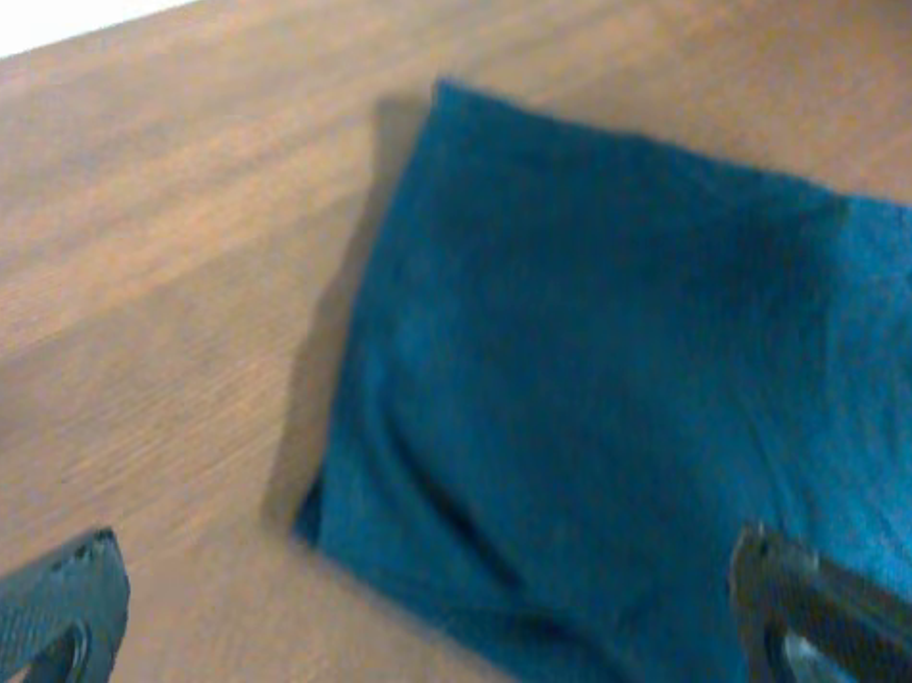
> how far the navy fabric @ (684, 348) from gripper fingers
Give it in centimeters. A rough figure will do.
24 cm
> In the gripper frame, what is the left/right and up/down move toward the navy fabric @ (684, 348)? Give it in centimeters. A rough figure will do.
right by 12 cm, down by 6 cm
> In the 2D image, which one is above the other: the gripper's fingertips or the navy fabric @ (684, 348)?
the navy fabric @ (684, 348)
